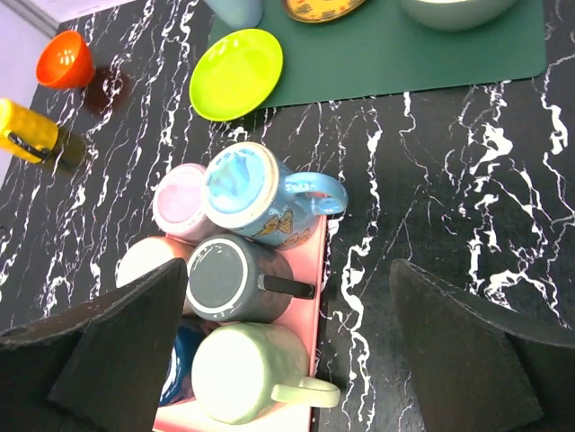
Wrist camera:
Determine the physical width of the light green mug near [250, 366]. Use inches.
3

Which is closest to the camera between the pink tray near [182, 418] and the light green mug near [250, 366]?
light green mug

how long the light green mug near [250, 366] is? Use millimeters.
112

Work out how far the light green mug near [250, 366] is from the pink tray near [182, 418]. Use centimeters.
17

